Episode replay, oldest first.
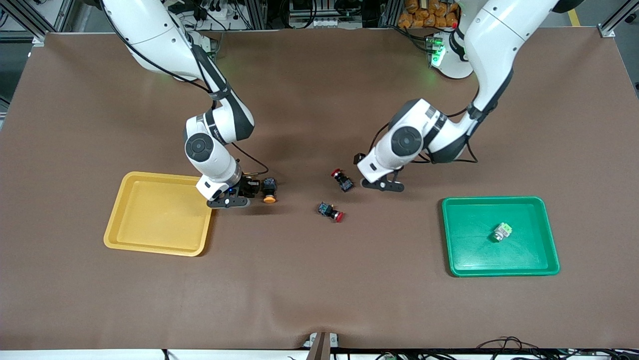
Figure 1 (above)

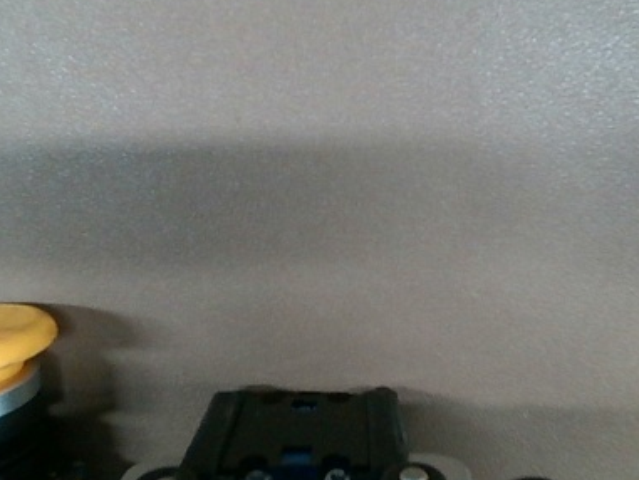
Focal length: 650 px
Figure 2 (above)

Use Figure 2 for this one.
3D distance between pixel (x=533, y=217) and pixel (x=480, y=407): 4.7 centimetres.
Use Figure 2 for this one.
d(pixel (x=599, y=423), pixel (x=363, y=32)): 10.6 centimetres.
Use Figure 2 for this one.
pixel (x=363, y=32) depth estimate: 14.6 centimetres.
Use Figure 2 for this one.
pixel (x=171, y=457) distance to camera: 17.0 centimetres.
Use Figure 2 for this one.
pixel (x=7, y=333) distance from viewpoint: 15.0 centimetres.
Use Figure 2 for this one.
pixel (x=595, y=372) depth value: 15.0 centimetres.
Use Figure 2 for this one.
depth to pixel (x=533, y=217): 14.7 centimetres.
